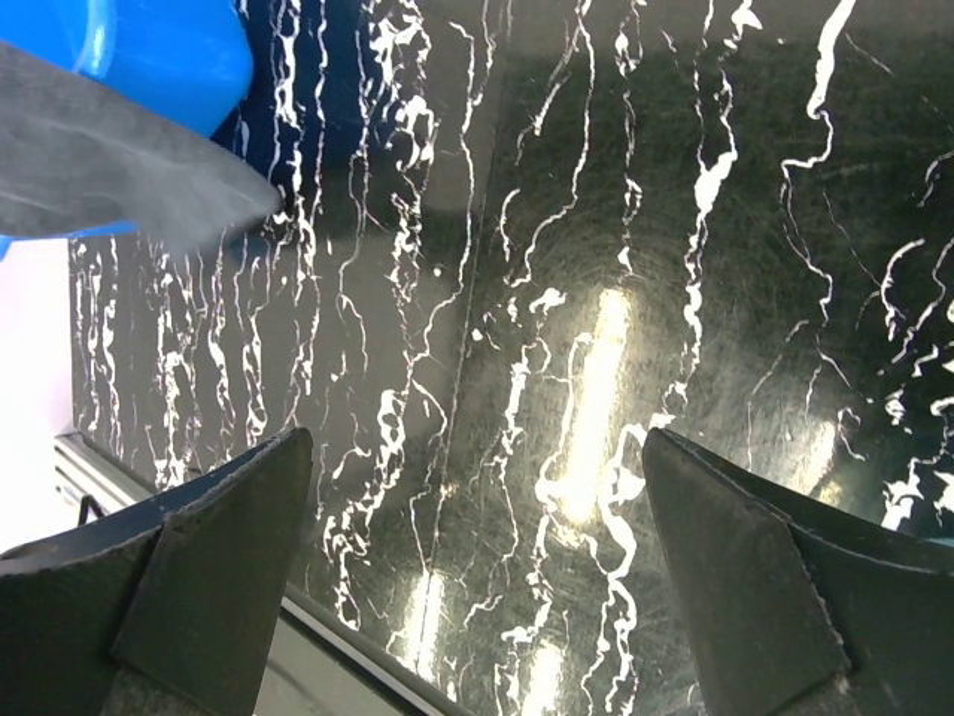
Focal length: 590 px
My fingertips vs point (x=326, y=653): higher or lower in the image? Higher
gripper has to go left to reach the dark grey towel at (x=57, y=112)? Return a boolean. True
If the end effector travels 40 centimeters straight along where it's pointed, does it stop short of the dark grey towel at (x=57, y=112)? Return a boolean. False
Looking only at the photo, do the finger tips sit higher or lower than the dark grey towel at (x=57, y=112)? Lower
